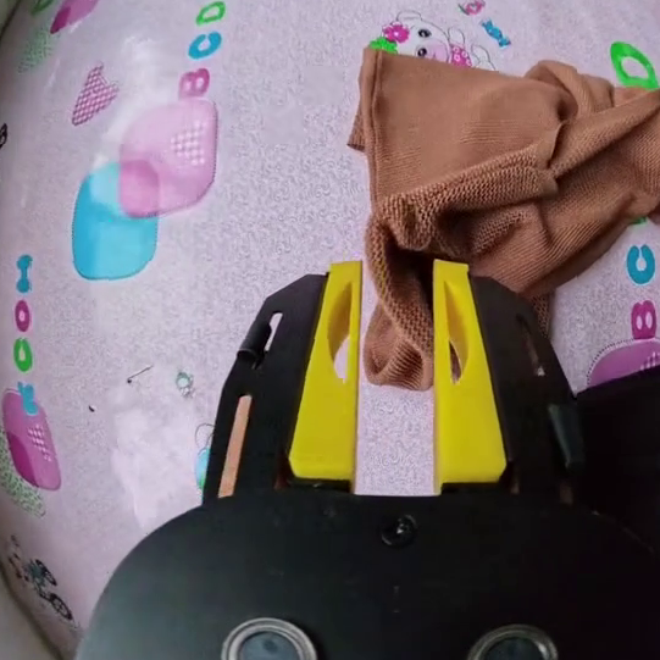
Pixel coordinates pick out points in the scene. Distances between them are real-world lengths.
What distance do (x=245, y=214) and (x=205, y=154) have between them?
0.09 meters

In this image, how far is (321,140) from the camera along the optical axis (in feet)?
0.99

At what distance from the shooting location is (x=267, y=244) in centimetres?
31.3

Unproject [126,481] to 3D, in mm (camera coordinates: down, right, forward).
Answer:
(180, -239, 350)

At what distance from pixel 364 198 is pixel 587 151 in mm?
206

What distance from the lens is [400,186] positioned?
0.28 metres

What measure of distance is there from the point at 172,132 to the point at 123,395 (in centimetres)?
28.8

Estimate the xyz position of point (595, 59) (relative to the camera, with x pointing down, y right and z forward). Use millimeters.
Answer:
(-330, 324, 250)

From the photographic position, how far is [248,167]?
0.31m

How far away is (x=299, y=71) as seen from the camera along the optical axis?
30.0 centimetres

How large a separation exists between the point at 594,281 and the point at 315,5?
453 millimetres

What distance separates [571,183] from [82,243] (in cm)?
51.6

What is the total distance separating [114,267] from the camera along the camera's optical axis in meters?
0.34

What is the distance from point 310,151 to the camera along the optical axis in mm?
303

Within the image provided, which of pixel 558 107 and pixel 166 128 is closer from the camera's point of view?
pixel 558 107

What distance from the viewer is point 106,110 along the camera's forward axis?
33.1 centimetres

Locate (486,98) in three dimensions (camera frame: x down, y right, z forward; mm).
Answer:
(-225, 148, 261)

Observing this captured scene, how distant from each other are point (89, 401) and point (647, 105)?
0.65 meters

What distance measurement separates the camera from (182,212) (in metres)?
0.32

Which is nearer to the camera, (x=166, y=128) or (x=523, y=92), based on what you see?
(x=523, y=92)
